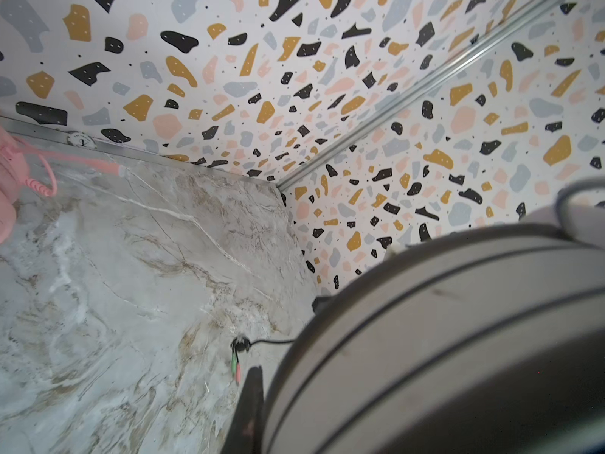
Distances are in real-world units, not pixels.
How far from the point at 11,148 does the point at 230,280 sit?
0.374 m

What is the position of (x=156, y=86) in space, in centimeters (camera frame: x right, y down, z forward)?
(-23.2, -20.7, 38.7)

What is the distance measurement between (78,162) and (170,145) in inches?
7.34

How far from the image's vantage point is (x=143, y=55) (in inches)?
13.35

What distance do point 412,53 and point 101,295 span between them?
0.741 metres

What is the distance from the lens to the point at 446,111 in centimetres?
74.2

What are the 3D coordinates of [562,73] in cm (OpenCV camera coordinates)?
(57.4, -31.9, 65.6)

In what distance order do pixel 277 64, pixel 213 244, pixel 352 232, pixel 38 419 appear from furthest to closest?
pixel 352 232 → pixel 213 244 → pixel 277 64 → pixel 38 419

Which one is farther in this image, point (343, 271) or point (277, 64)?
point (343, 271)

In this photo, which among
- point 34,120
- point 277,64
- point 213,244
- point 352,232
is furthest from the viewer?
point 352,232

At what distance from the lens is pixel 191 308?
16.47 inches

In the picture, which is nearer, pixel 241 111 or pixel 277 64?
pixel 277 64

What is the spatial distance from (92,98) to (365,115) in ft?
2.154

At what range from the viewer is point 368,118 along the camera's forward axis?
79.7 centimetres

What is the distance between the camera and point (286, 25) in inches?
16.06

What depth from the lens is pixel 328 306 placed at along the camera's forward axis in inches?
2.86

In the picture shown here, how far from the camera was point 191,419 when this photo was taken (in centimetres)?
34.5

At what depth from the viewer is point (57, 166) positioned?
12.87 inches

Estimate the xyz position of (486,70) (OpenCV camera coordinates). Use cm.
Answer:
(44.9, -35.9, 70.2)

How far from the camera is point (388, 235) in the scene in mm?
817

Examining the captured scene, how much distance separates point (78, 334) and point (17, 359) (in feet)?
0.179

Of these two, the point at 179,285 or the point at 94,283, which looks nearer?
the point at 94,283

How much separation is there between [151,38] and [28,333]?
36.4 centimetres
